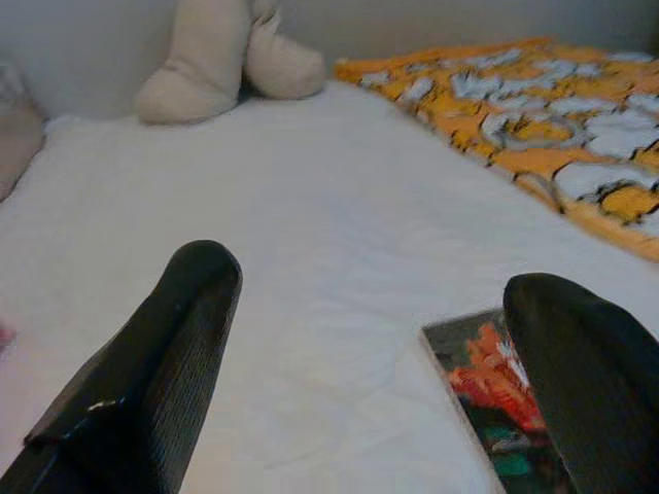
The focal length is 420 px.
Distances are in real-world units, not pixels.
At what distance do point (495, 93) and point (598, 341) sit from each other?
102.2cm

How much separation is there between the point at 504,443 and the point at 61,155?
936 millimetres

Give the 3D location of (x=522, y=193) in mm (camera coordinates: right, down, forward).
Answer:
(274, -77, 596)

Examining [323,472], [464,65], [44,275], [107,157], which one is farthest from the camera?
[464,65]

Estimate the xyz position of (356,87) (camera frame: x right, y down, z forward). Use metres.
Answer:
(0.068, -0.419, 1.100)

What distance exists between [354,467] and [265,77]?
949 mm

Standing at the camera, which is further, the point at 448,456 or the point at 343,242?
the point at 343,242

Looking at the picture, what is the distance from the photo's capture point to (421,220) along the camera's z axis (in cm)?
56.4

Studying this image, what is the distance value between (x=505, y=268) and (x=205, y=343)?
0.445 m

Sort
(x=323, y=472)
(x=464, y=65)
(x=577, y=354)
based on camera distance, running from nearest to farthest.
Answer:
(x=577, y=354), (x=323, y=472), (x=464, y=65)

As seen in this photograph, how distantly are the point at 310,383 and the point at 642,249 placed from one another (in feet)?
1.299

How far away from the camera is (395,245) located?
522 millimetres

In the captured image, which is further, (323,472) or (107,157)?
(107,157)

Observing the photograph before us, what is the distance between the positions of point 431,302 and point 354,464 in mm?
186

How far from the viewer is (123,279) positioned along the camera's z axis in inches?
19.77

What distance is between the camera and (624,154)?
25.52 inches

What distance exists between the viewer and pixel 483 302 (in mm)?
425

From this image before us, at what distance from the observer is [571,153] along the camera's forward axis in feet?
2.190

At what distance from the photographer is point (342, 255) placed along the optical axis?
51.3cm

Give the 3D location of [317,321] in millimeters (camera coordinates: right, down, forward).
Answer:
(-13, 75, 423)

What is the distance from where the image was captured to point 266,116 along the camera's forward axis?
0.954 meters

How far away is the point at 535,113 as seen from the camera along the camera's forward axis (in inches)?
32.55

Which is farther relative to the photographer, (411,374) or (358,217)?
(358,217)
